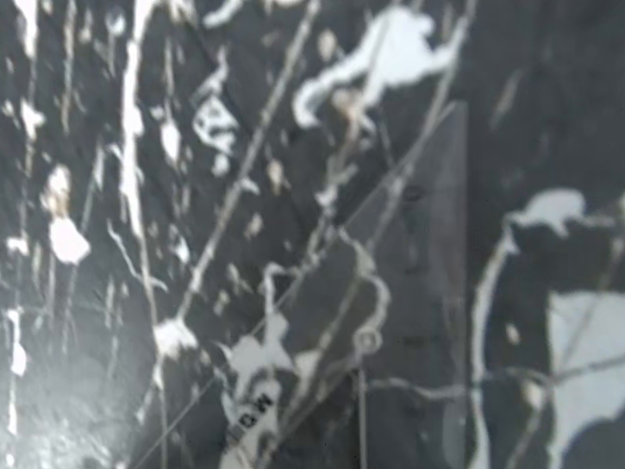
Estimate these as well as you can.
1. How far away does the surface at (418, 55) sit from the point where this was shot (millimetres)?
Roughly 91 millimetres.
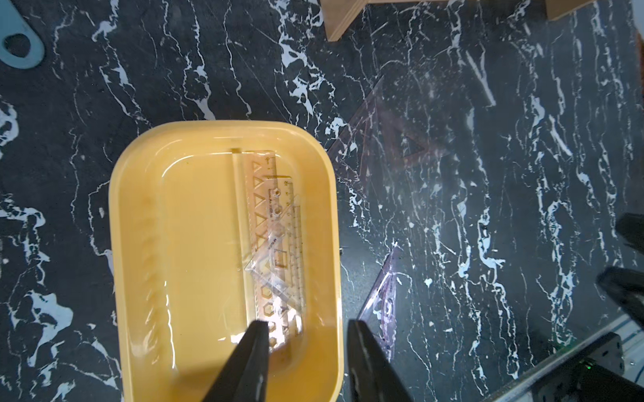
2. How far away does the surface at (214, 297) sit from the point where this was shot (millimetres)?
Roughly 257 millimetres.
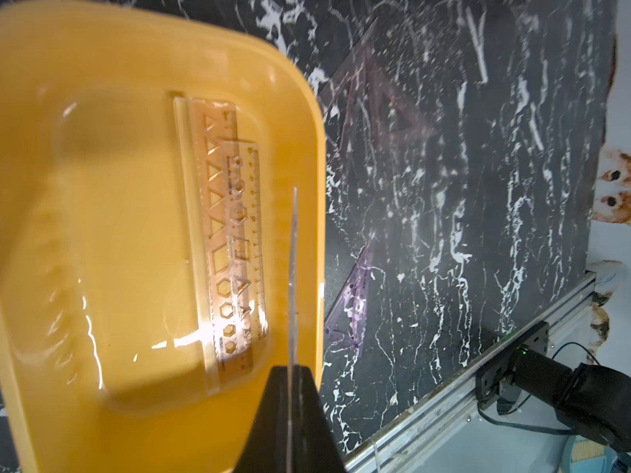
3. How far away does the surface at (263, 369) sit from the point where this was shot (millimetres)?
Roughly 235 millimetres.
